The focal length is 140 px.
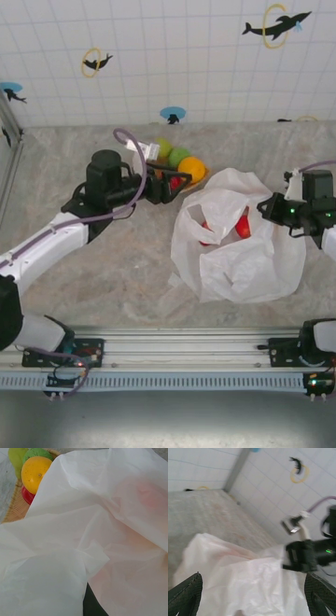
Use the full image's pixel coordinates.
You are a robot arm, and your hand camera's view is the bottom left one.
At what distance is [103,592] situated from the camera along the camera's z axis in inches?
8.10

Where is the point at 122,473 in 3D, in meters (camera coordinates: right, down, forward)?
(0.054, -0.083, 0.197)

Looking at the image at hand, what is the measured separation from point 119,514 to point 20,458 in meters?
0.293

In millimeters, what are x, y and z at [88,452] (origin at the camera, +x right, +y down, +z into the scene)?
(5, -107, 186)

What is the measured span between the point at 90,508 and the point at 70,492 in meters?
0.038

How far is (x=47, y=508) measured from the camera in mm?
204

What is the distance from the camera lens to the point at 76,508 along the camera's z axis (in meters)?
0.208

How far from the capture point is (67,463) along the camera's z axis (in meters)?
0.184

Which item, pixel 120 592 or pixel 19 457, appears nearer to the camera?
pixel 120 592

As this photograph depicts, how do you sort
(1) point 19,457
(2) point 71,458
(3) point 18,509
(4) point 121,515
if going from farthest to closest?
(3) point 18,509 → (1) point 19,457 → (4) point 121,515 → (2) point 71,458

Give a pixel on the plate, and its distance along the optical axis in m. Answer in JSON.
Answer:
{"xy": [14, 513], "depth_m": 0.365}

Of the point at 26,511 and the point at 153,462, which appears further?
the point at 26,511

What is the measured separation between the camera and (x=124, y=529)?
212mm

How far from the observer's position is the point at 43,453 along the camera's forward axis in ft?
0.994

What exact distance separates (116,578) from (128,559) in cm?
3.3

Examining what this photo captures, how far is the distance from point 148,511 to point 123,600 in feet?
0.428

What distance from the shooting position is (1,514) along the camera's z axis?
515 mm

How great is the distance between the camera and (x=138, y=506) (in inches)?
7.91
